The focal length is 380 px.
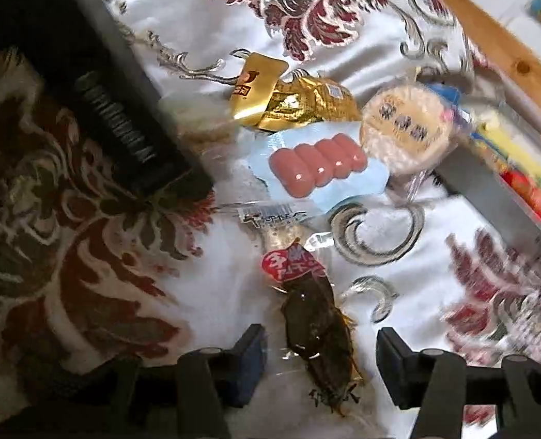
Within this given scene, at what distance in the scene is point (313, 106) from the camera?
268 millimetres

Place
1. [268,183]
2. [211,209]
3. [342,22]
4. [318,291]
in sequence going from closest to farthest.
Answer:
[318,291] → [211,209] → [268,183] → [342,22]

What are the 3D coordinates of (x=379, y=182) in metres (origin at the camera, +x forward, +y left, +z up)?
(0.247, -0.072, 0.025)

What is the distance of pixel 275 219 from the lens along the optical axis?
214 mm

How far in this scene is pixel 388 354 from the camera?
0.11 metres

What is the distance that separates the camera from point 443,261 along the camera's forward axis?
226mm

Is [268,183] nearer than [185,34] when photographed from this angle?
Yes

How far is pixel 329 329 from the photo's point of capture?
0.14 metres

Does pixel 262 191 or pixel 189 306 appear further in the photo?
pixel 262 191

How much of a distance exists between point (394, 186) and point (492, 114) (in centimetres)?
30.8

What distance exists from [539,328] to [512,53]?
407 millimetres

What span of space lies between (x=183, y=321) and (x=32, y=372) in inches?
2.51

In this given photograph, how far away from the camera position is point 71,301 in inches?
4.73

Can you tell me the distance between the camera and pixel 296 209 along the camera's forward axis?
0.721 feet

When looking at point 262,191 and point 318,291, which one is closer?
point 318,291

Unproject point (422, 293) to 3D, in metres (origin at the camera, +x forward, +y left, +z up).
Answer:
(0.215, -0.091, -0.044)

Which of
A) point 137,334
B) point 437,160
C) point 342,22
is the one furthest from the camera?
point 342,22

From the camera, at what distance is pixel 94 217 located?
159mm

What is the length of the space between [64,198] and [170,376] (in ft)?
0.34

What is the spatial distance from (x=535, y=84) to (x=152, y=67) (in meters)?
0.48

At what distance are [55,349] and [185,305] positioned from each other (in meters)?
0.06

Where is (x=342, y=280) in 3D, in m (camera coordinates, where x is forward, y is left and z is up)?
(0.206, -0.039, -0.034)

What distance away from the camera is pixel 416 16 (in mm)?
368
